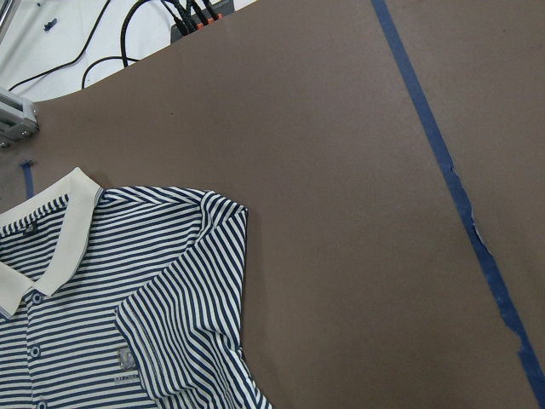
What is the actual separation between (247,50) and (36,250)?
0.30 m

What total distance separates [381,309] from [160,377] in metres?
0.19

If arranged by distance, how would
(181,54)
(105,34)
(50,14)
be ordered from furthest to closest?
(50,14) → (105,34) → (181,54)

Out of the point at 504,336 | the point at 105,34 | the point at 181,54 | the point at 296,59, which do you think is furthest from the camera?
the point at 105,34

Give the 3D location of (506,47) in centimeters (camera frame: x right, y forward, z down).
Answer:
(17.8, 30.0, -11.9)

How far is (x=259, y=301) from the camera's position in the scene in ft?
1.05

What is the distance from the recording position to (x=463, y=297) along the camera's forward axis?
0.895 feet

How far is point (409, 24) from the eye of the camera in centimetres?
33.0

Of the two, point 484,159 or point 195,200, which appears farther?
point 195,200

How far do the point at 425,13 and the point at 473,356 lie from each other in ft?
0.88

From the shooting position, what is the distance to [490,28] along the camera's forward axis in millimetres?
307

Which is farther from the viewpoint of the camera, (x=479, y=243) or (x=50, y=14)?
(x=50, y=14)

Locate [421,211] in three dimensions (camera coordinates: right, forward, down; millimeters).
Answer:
(111, 294, 6)

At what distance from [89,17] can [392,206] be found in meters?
0.57

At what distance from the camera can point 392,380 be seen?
10.86 inches

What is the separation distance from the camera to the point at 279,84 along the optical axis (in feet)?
1.17

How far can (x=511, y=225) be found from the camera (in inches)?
10.75

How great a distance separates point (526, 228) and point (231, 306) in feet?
0.73

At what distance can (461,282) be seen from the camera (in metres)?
0.28

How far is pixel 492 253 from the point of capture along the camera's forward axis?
273 millimetres

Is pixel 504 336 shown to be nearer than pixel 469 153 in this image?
Yes

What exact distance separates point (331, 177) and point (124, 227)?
0.20 metres

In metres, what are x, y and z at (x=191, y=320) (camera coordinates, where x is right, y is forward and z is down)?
(-0.066, 0.317, 0.095)
